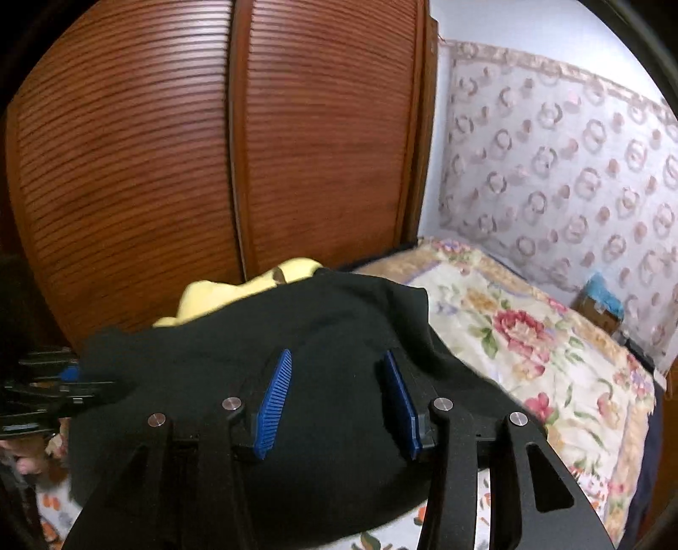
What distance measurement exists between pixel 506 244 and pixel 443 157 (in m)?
0.748

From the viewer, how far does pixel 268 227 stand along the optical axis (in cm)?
74.7

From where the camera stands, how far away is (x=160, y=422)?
0.062m

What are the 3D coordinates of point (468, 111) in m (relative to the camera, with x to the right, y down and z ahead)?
(0.862, -1.179, 1.300)

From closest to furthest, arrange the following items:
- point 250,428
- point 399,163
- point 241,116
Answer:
point 250,428, point 241,116, point 399,163

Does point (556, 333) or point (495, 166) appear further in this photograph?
point (495, 166)

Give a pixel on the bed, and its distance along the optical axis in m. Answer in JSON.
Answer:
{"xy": [530, 339], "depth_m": 0.625}

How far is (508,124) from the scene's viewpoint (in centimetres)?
112.0

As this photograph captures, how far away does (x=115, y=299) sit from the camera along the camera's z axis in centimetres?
57.2

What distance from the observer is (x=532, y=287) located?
2.815ft

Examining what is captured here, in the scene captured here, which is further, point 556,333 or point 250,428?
point 556,333

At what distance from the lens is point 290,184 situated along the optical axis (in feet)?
2.359

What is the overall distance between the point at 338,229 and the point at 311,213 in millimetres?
137

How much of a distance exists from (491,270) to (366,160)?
2.108 ft

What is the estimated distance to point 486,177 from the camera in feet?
4.594

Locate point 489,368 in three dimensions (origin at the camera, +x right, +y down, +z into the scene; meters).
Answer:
(0.365, 0.191, 0.544)

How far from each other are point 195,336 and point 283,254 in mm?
690

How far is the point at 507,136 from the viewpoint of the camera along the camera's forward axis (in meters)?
1.165
